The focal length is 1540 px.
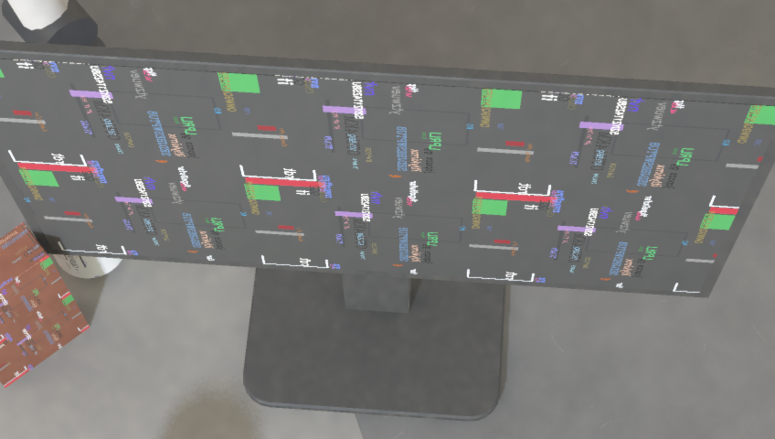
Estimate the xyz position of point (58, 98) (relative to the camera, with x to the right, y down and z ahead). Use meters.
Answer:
(-0.212, -0.078, 0.990)

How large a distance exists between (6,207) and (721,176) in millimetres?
677

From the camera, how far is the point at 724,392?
1308 mm

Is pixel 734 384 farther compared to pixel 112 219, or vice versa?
pixel 734 384

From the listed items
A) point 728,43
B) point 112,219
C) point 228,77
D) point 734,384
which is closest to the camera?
point 228,77

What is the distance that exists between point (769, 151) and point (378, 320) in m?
0.449

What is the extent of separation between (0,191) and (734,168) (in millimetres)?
698

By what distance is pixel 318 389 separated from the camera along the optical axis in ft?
4.279

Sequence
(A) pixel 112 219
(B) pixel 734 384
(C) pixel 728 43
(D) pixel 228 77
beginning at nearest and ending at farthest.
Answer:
(D) pixel 228 77 < (A) pixel 112 219 < (B) pixel 734 384 < (C) pixel 728 43

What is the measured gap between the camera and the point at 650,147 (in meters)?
0.988

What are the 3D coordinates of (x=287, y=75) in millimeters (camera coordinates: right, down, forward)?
(-61, -88, 939)

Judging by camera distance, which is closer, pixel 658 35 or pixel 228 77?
pixel 228 77

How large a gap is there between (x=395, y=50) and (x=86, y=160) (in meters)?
0.450

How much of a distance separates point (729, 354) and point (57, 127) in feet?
2.032

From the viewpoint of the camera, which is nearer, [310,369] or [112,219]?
[112,219]

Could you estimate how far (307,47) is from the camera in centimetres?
145.2

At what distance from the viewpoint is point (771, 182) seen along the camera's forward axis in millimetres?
1387

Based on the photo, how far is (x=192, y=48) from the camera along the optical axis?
1.453m

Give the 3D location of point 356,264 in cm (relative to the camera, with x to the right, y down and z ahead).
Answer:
(-2.4, 3.6, 121.1)

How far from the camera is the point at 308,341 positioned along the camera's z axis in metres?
1.322

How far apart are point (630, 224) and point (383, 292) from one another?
26.6cm

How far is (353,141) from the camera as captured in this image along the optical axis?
101.3 cm

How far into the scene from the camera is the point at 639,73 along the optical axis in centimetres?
143.4
